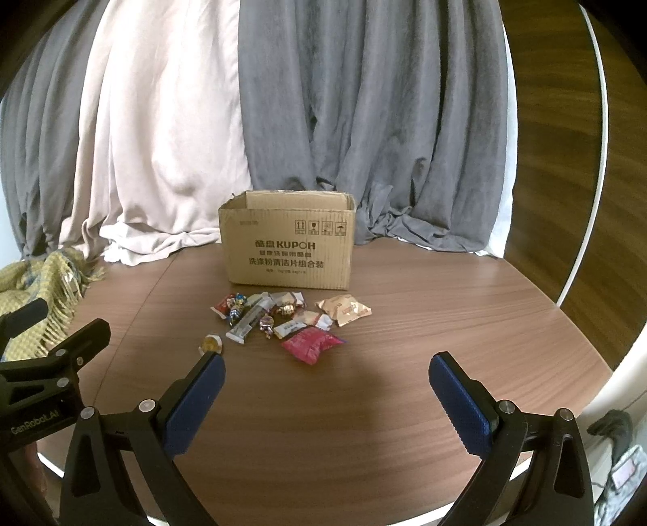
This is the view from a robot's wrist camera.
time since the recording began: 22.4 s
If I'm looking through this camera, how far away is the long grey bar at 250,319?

It's 36.4 cm away.

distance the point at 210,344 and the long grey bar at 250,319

Around 7.4 cm.

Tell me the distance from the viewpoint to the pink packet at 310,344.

The pink packet at 310,344 sits about 31.3 cm away.

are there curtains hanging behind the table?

yes, there are

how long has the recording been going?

22.4 seconds

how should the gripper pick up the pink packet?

pinch it gently by an edge so the wrapper and whatever's inside don't get crushed.

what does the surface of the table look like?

it has a brown wood-grain pattern with fine streaks.

